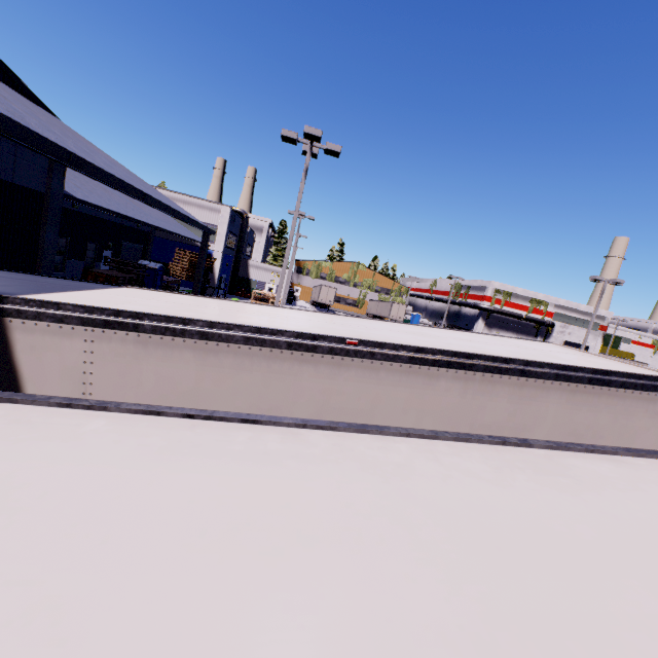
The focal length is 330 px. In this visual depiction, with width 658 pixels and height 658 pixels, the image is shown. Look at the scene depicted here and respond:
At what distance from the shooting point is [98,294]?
459 cm

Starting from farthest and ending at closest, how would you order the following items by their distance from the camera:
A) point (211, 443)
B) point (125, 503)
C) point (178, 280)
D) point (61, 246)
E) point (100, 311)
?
point (178, 280) > point (61, 246) > point (100, 311) > point (211, 443) > point (125, 503)

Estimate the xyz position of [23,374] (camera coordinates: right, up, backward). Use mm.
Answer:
(-3301, -494, -3551)

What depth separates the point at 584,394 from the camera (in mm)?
4332

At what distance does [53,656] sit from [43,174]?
16.6 meters

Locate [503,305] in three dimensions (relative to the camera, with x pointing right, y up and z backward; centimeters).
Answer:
(2840, 377, -5362)

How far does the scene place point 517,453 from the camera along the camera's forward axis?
60.9 inches

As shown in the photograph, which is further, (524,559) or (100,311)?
(100,311)

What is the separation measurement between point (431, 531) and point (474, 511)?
0.21 m

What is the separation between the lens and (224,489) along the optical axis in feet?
3.31

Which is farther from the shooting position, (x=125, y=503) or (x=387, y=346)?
(x=387, y=346)

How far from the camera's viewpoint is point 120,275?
21688 millimetres

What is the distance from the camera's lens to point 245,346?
148 inches

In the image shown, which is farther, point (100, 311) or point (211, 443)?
point (100, 311)

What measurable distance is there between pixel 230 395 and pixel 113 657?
3.37 meters

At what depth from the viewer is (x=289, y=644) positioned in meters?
0.61

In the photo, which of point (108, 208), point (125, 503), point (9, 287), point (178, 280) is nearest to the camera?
point (125, 503)

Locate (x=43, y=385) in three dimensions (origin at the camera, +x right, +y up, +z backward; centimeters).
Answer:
(-311, -61, -359)

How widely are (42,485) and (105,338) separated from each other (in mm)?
3143

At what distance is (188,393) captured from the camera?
3773 millimetres

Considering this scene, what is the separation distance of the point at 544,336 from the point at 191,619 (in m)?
65.8

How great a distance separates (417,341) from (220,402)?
8.75 feet

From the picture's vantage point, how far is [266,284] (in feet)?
151
